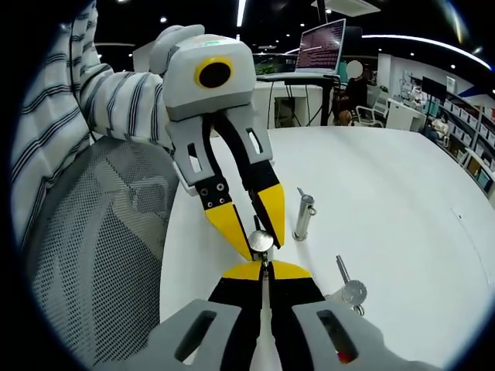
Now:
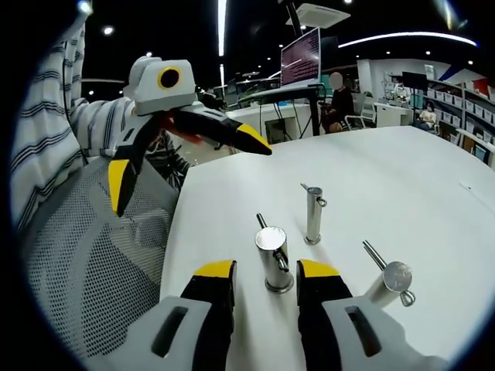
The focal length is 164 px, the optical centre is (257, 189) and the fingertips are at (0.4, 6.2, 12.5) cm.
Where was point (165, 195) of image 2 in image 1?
[168, 168]
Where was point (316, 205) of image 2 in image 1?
[307, 211]
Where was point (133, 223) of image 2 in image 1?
[131, 190]
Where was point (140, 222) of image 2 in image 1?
[138, 190]
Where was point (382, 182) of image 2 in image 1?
[376, 191]
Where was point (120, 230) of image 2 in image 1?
[120, 199]
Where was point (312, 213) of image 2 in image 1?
[303, 217]
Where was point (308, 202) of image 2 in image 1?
[300, 205]
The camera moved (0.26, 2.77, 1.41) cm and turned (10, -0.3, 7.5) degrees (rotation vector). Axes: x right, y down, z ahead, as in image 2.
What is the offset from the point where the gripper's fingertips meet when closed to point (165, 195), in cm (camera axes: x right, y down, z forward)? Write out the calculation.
Match in image 1: (168, 168)
Lens distortion: too large to triangulate
Depth by eye ≈ 28.7 cm
Right of the camera ≈ -18.1 cm
Down from the camera ≈ 1.3 cm
Offset = (right, down, depth) − fingertips = (-18.1, 1.3, 28.7) − (0.4, 6.2, 12.5) = (-18.5, -4.9, 16.2) cm
If I closed now, would that point be between the fingertips? no
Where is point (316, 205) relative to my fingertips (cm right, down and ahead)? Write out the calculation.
Match in image 1: (307, 211)
Lens distortion: small
With the camera's turn undone = (307, 211) rotated by (-10, 0.3, -7.5) degrees = (314, 234)
Disparity in y = 234 − 205 = 29 px
Pixels from centre = 234 − 189 = 45 px
Depth = (focal length × move down − pixels from centre × move ahead) ÷ disparity = (164 × 2.77 − 45 × 1.41) ÷ 29 = (454.28 − 63.45) ÷ 29 = 390.83 ÷ 29 = 13.5 cm
Right of the camera ≈ 5.1 cm
Down from the camera ≈ 1.4 cm
Offset = (right, down, depth) − fingertips = (5.1, 1.4, 13.5) − (0.4, 6.2, 12.5) = (4.7, -4.8, 1.0) cm
If I closed now, would that point be between the fingertips? no
